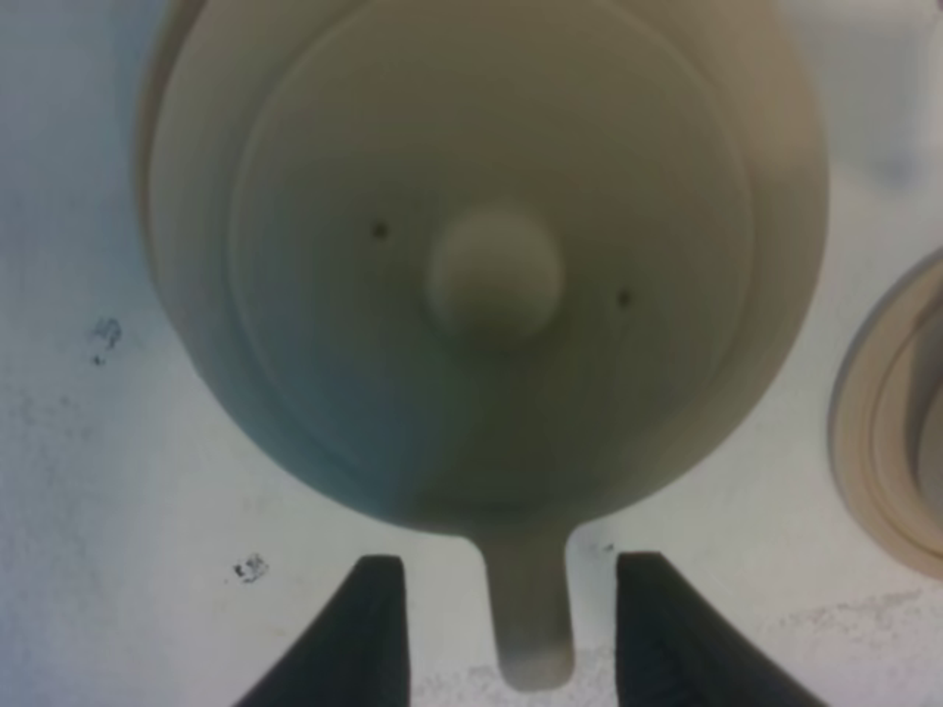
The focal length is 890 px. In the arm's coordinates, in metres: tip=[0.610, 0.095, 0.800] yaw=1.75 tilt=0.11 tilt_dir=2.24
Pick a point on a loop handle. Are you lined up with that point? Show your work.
Loop handle: pixel (528, 626)
Going straight down, the gripper lands at: (504, 577)
Error right in the image ≈ 0.002 m
Error up in the image ≈ -0.004 m
Image right, in the arm's axes = (cos(yaw), sin(yaw)) = (cos(1.75), sin(1.75)) = (-0.178, 0.984)
Image up, in the arm's axes = (-sin(yaw), cos(yaw)) = (-0.984, -0.178)
Move = error right · image right + error up · image up = 0.002 · (-0.178, 0.984) + (-0.004) · (-0.984, -0.178) = (0.004, 0.003) m
New position = tip + move = (0.610, 0.095) + (0.004, 0.003) = (0.614, 0.098) m
Distance to move = √(0.004² + 0.003²) = 0.005 m
Lined up (within 0.02 m)? 0.005 < 0.02, so yes
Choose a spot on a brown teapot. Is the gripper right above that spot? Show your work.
Brown teapot: pixel (494, 280)
Going straight down, the gripper lands at: (504, 577)
Error right in the image ≈ -0.004 m
Error up in the image ≈ 0.046 m
Image right, in the arm's axes = (cos(yaw), sin(yaw)) = (cos(1.75), sin(1.75)) = (-0.178, 0.984)
Image up, in the arm's axes = (-sin(yaw), cos(yaw)) = (-0.984, -0.178)
Move = error right · image right + error up · image up = -0.004 · (-0.178, 0.984) + 0.046 · (-0.984, -0.178) = (-0.045, -0.012) m
New position = tip + move = (0.610, 0.095) + (-0.045, -0.012) = (0.565, 0.083) m
Distance to move = √((-0.045)² + (-0.012)²) = 0.047 m
Lined up (within 0.02 m)? 0.047 ≥ 0.02, so no
